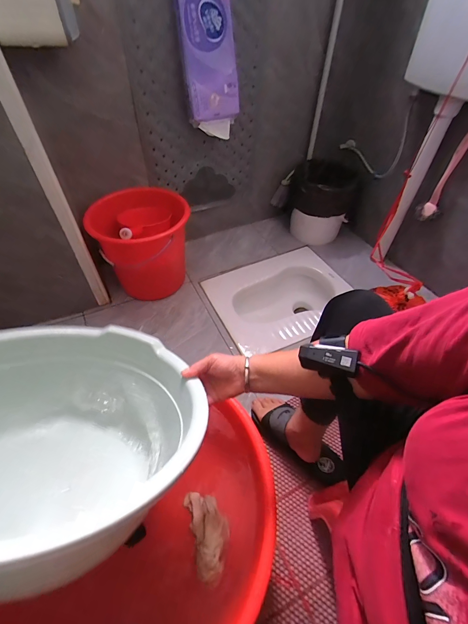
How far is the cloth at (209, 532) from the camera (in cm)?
53.1
